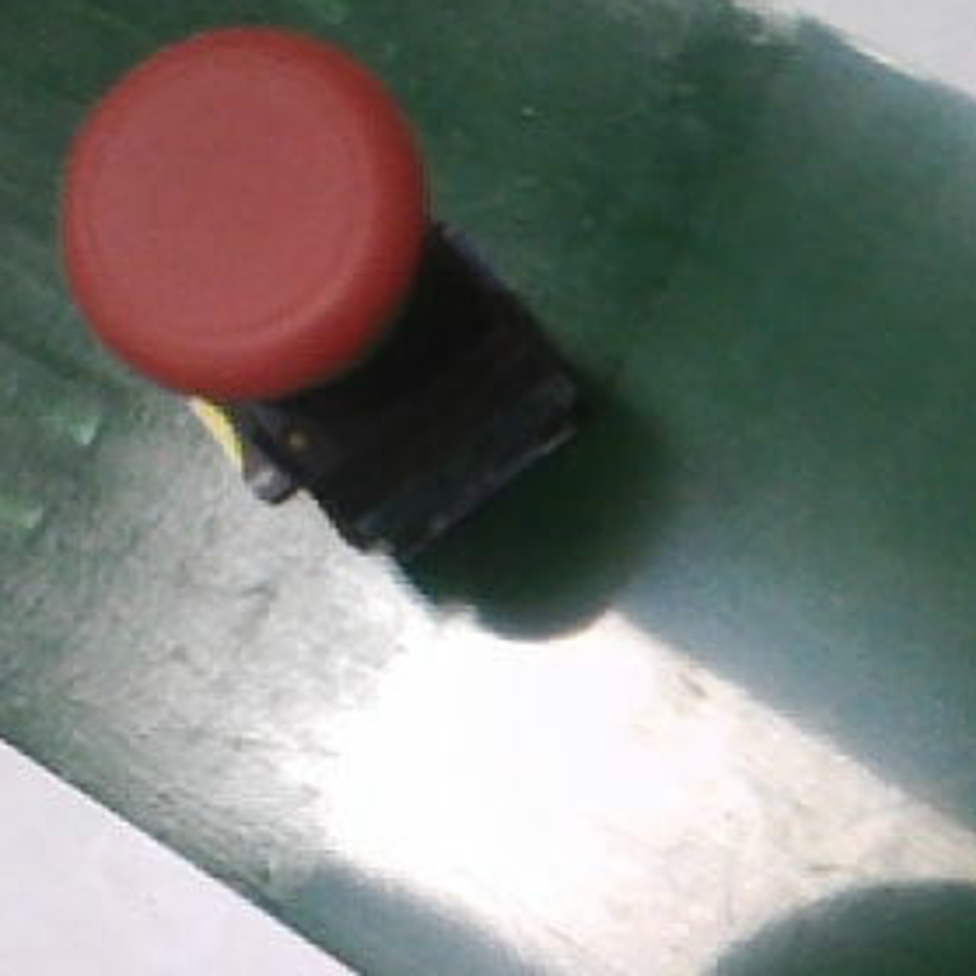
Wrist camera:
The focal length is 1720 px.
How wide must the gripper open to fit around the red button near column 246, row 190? It measures about 36 millimetres.
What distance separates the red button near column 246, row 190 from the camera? The red button near column 246, row 190 sits about 170 millimetres away.
